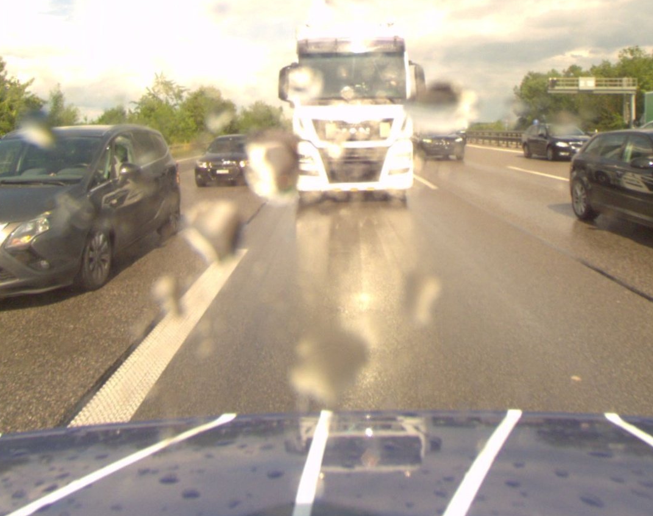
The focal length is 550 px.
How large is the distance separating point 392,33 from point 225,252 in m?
7.68

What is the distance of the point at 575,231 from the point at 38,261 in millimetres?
7051

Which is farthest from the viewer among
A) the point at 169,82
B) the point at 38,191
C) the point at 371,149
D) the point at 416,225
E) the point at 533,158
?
the point at 169,82

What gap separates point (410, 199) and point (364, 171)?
1577 millimetres

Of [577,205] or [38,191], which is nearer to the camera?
[38,191]

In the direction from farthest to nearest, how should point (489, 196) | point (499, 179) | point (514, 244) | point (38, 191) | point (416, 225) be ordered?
point (499, 179)
point (489, 196)
point (416, 225)
point (514, 244)
point (38, 191)

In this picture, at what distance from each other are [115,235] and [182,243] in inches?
95.6

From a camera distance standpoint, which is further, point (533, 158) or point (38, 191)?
point (533, 158)

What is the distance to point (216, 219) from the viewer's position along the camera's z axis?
1038 cm

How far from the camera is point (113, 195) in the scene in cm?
617

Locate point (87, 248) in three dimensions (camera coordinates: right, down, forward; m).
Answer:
(-2.27, -0.11, 5.40)

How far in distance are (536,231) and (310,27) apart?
5.81m

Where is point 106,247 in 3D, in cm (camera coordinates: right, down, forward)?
(-226, -13, 585)

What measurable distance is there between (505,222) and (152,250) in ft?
18.2

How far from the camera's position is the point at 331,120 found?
1115 cm

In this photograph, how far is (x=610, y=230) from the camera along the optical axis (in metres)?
8.23

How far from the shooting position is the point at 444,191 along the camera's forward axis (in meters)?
13.3

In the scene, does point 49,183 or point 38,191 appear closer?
point 38,191

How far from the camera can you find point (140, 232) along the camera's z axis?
6832 mm

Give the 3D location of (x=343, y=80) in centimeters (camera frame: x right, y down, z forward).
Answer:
(42, -420, 1264)

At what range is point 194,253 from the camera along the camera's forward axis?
25.4 ft

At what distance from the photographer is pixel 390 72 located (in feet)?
40.9

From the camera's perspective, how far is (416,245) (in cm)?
777
